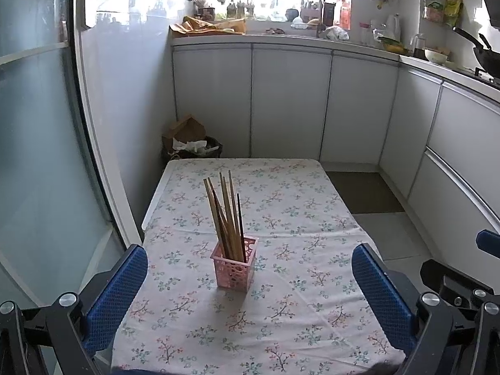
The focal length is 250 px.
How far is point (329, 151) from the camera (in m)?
1.400
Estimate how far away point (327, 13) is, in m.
1.417
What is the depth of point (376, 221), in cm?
113.4
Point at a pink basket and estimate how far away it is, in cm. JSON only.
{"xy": [234, 274], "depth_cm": 47.2}
